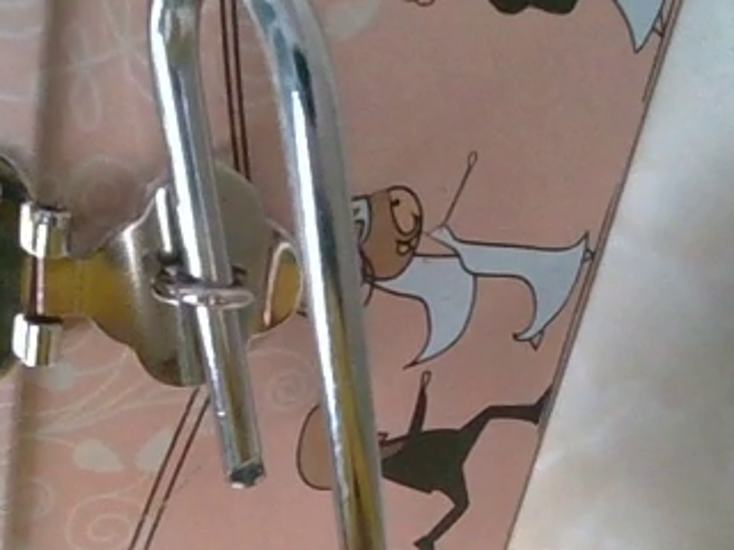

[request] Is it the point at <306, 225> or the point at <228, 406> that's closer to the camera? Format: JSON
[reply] {"estimate": "point at <306, 225>"}
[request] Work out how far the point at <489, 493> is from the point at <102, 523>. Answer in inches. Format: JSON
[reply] {"estimate_in": 2.1}
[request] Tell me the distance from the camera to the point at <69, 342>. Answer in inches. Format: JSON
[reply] {"estimate_in": 3.9}
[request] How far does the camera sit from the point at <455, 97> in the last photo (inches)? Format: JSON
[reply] {"estimate_in": 4.1}
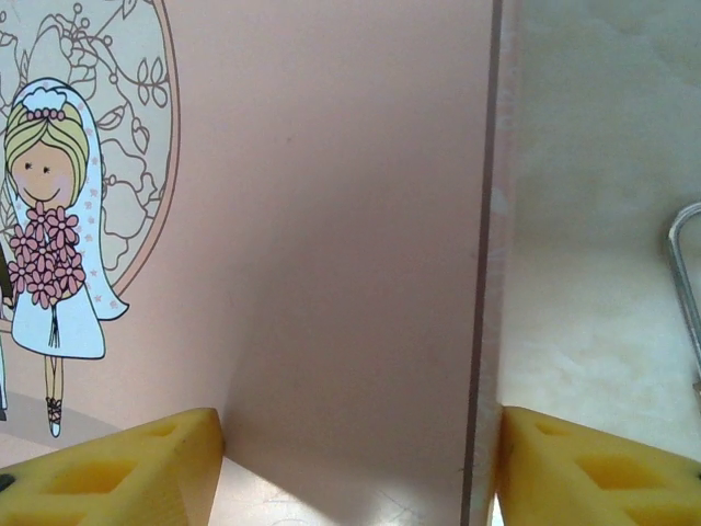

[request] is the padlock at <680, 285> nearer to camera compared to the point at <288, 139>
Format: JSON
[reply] {"estimate": false}
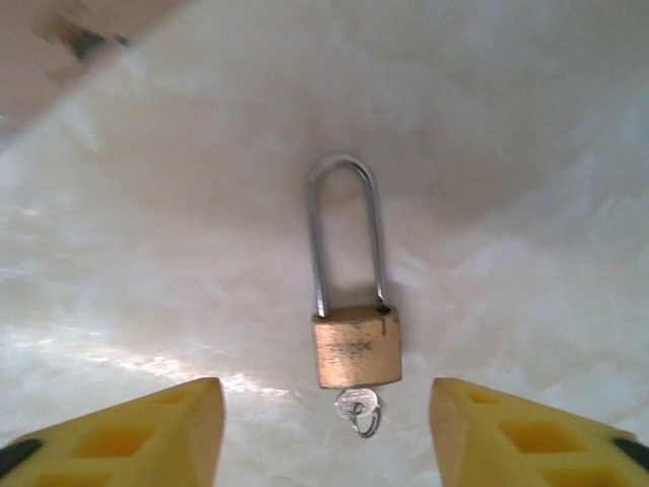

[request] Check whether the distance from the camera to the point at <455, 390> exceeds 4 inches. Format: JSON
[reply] {"estimate": false}
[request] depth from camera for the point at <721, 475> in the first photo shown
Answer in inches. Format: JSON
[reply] {"estimate_in": 3.8}
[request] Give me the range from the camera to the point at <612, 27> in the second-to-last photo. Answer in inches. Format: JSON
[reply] {"estimate_in": 5.2}
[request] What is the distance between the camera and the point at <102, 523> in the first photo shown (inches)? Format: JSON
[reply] {"estimate_in": 4.3}
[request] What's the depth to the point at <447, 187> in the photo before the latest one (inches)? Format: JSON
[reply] {"estimate_in": 3.1}
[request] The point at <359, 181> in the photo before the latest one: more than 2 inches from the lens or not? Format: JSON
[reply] {"estimate": true}
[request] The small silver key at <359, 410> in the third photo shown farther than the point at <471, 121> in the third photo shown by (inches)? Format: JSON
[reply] {"estimate_in": 0.9}
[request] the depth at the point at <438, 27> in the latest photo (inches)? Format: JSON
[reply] {"estimate_in": 4.9}
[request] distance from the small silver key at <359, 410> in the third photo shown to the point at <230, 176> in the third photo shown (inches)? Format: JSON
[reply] {"estimate_in": 4.0}
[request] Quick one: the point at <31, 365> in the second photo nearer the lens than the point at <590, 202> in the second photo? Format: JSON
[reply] {"estimate": true}
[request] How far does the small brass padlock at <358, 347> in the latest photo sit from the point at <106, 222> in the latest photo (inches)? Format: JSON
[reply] {"estimate_in": 3.7}
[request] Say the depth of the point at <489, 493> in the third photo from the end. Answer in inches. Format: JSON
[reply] {"estimate_in": 5.0}
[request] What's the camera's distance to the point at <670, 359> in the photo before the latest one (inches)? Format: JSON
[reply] {"estimate_in": 5.3}
